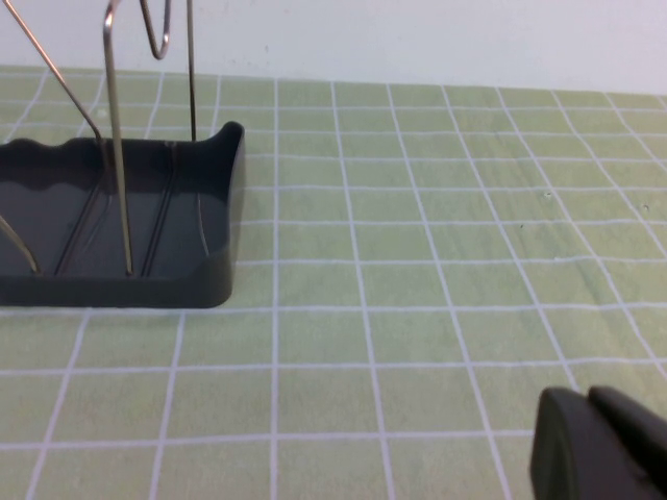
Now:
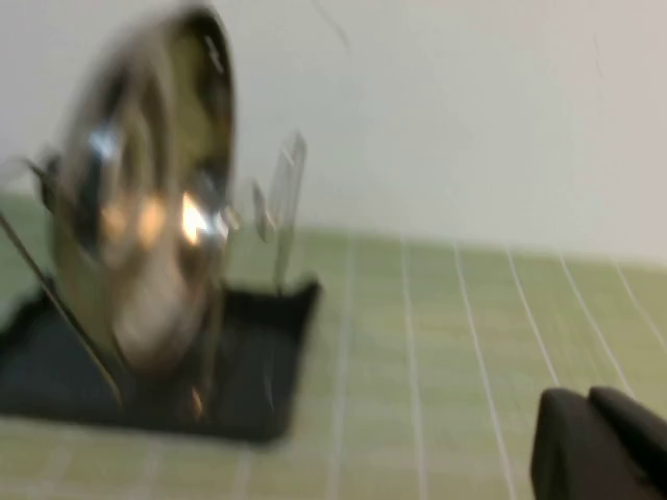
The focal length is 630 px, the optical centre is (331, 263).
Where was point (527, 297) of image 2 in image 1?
[464, 136]
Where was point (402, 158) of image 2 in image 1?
out of view
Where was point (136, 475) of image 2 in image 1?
[59, 339]
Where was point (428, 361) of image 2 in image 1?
[364, 206]
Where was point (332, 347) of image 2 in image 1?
[263, 200]
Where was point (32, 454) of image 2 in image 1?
out of view
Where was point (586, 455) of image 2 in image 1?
on the gripper
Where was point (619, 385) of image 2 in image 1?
[556, 211]
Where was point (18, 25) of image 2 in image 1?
out of view
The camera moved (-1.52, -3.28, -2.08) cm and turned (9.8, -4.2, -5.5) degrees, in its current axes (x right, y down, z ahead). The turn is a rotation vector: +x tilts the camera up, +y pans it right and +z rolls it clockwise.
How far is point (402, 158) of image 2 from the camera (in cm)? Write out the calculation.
Match in image 1: out of view, so can't triangulate
Depth: about 60.6 cm
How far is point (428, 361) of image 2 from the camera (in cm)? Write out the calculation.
Match in image 1: (364, 206)
Lens distortion: small
Corrected for the turn = (364, 206) rotated by (-9.8, 4.2, 5.5) degrees = (411, 320)
Shift in y = 320 - 361 = -41 px
Pixels from centre = 320 - 263 = 57 px
Depth = (focal length * move down - pixels from centre * move ahead) / shift = (630 * (-3.28) - 57 * (-2.08)) / (-41) = (-2066.4 - (-118.56)) / (-41) = -1947.84 / (-41) = 47.5 cm
